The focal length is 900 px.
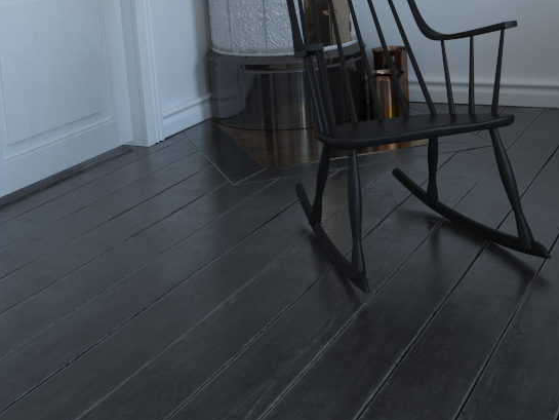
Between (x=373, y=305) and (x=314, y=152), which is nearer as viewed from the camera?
(x=373, y=305)

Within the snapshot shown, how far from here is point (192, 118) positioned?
4236mm

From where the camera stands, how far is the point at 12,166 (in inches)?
131

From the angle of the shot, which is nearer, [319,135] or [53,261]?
[319,135]

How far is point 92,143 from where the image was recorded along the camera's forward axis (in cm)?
372

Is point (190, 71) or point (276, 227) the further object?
point (190, 71)

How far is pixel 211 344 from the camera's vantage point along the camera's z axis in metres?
2.19

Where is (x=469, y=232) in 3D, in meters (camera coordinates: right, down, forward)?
(0.56, 0.06, 2.76)

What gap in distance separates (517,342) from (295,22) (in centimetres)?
112

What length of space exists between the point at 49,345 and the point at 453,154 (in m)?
1.88

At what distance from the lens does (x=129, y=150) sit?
3.91m

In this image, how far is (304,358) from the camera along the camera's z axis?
2.11 meters

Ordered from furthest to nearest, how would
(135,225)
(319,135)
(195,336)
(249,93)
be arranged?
(249,93) > (135,225) > (319,135) > (195,336)

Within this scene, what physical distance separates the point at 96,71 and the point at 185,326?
1717 mm

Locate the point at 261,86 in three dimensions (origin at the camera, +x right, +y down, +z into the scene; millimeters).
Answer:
(-81, -546, 4013)

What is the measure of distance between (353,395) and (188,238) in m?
1.04

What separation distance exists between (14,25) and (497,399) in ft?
7.20

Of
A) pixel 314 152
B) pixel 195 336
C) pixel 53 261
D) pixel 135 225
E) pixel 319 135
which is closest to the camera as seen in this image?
pixel 195 336

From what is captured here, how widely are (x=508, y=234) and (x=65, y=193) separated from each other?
5.35 feet

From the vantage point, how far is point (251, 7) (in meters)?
3.93

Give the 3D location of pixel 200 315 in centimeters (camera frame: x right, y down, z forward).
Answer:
(-20, 26, 234)

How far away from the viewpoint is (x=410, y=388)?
77.5 inches

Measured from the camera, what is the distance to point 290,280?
2.51m
